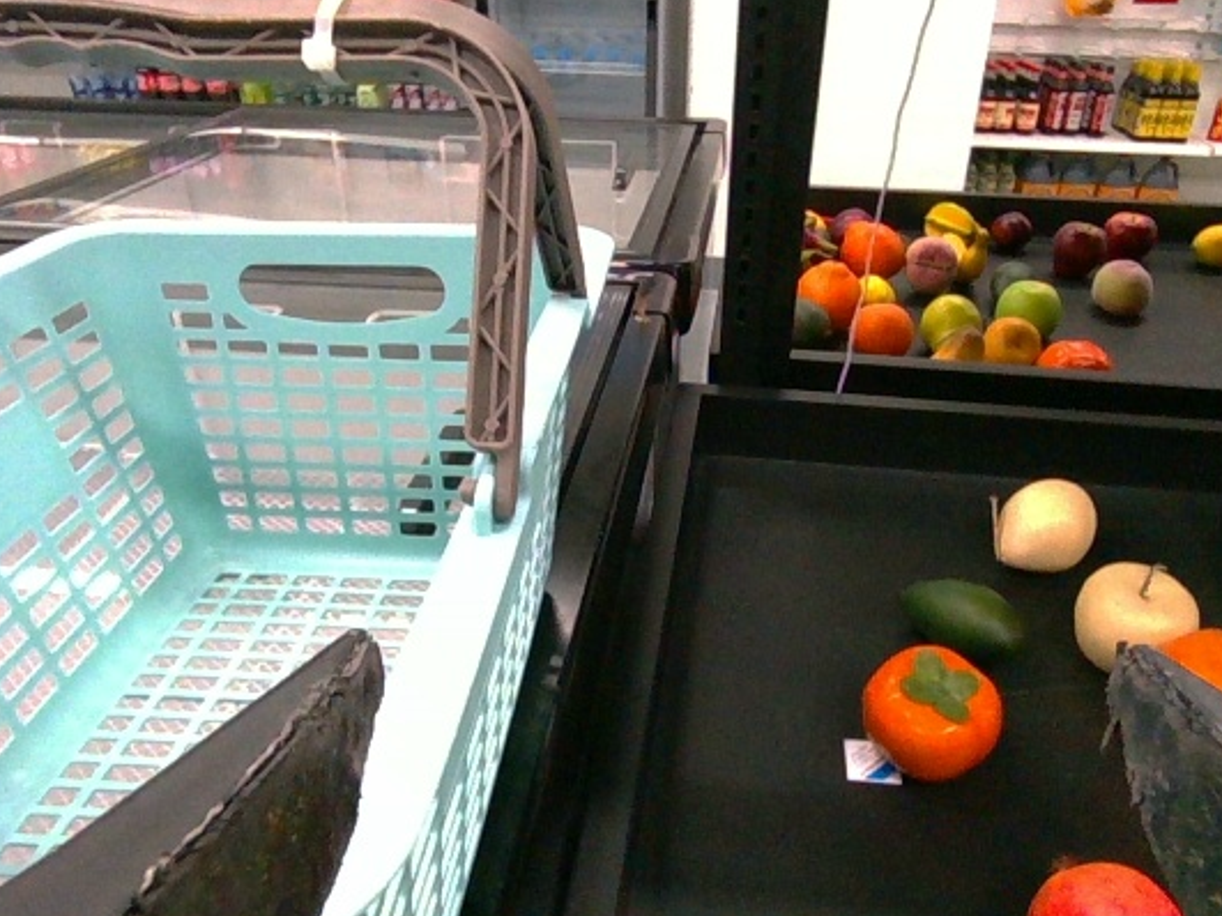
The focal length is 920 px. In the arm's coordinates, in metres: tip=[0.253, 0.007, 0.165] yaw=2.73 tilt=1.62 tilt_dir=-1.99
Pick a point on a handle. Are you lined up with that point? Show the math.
Handle: pixel (31, 17)
Where the gripper would land if it went straight down: below the image
Offset right in the image ≈ -0.181 m
Offset up in the image ≈ 0.196 m
Image right, in the arm's axes = (cos(yaw), sin(yaw)) = (cos(2.73), sin(2.73)) = (-0.916, 0.400)
Image up, in the arm's axes = (-sin(yaw), cos(yaw)) = (-0.400, -0.916)
Move = offset right · image right + offset up · image up = -0.181 · (-0.916, 0.400) + 0.196 · (-0.400, -0.916) = (0.087, -0.252) m
New position = tip + move = (0.253, 0.007) + (0.087, -0.252) = (0.340, -0.245) m
Length of the move = √(0.087² + (-0.252)²) = 0.267 m
Lined up (within 0.02 m)? 0.267 ≥ 0.02, so no
